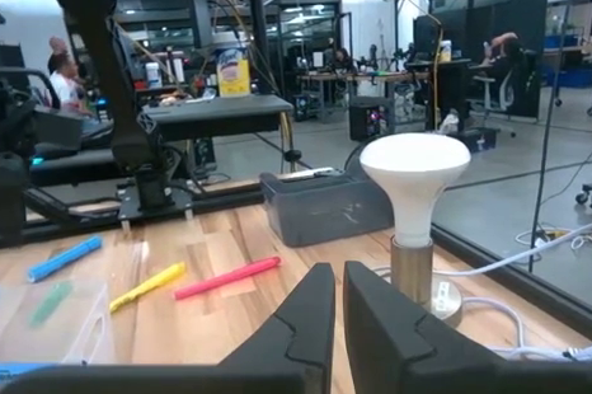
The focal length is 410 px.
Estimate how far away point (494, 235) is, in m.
2.56
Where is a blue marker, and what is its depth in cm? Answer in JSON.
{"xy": [42, 270], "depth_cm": 55.0}
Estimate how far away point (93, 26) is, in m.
0.57
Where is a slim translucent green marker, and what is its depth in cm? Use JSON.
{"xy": [62, 289], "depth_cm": 51.4}
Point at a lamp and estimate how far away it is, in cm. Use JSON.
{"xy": [412, 162], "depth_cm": 33.6}
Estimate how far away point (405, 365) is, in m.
0.06
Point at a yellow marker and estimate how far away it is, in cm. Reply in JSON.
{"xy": [174, 271], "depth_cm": 52.5}
